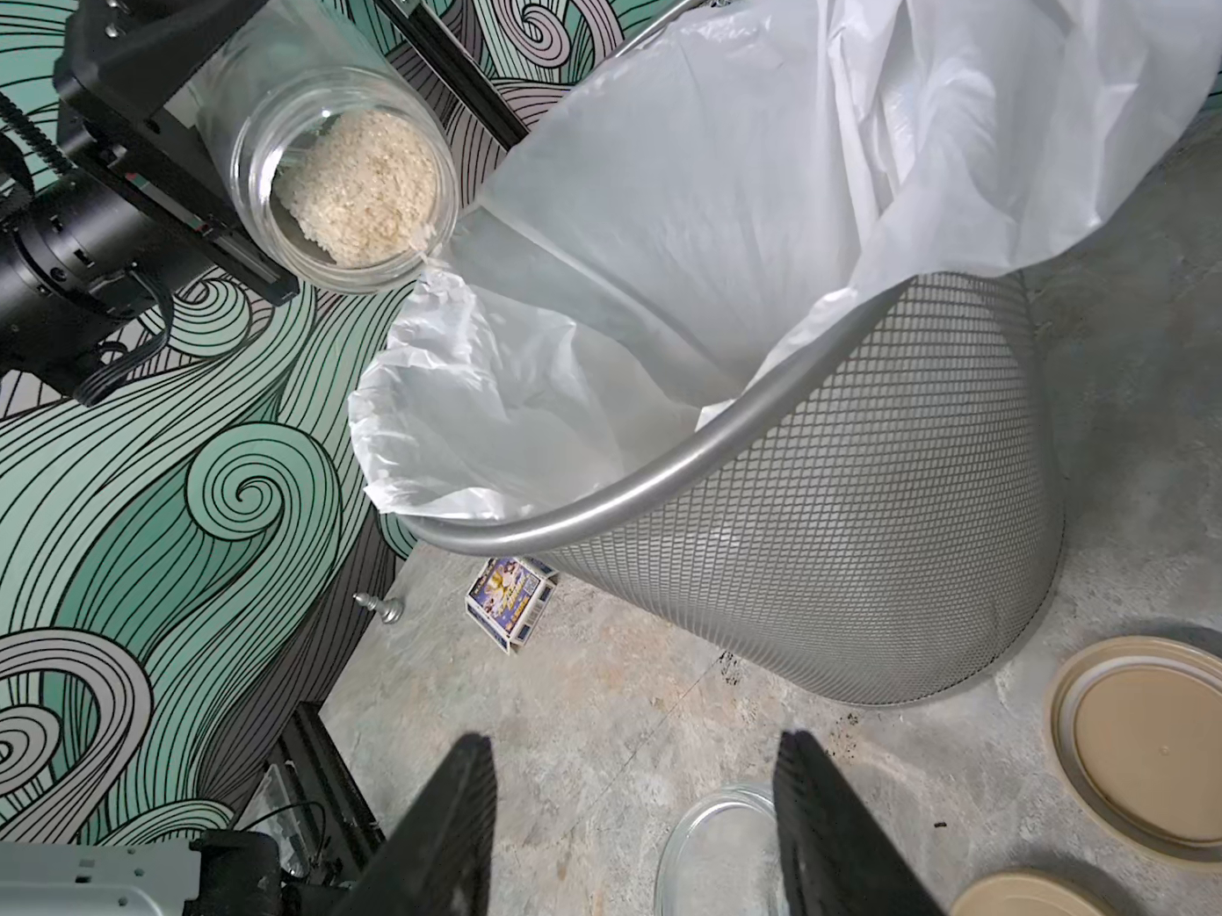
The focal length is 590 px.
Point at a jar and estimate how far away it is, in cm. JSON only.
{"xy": [297, 72], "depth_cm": 22.0}
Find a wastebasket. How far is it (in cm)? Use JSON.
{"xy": [842, 533], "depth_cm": 18.1}
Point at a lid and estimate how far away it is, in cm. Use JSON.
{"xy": [1182, 756], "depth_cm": 25.3}
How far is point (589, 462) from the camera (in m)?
0.292
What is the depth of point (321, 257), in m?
0.259
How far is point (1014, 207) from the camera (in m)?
0.113
